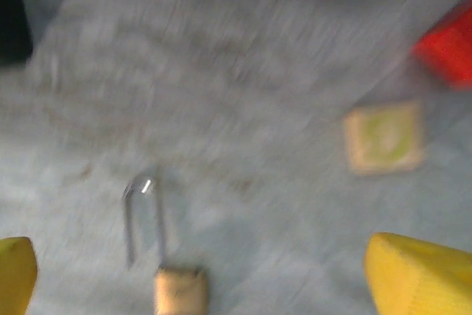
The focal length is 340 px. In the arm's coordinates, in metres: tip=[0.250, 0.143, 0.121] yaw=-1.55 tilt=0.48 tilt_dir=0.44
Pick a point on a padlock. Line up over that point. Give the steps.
Padlock: at (179, 292)
Going straight down, the gripper lands at: (238, 183)
Offset right in the picture: about -0.034 m
Offset up in the picture: about -0.062 m
Picture right, in the arm's axes = (cos(yaw), sin(yaw)) = (cos(-1.55), sin(-1.55)) = (0.021, -1.000)
Picture up, in the arm's axes = (-sin(yaw), cos(yaw)) = (1.000, 0.021)
Move = offset right * picture right + offset up * picture up = -0.034 * (0.021, -1.000) + (-0.062) * (1.000, 0.021) = (-0.063, 0.033) m
Target = tip + move = (0.250, 0.143) + (-0.063, 0.033) = (0.187, 0.176) m
Length of the move = sqrt((-0.063)^2 + 0.033^2) = 0.071 m
Lined up before the move (within 0.02 m)? 0.071 >= 0.02, so no
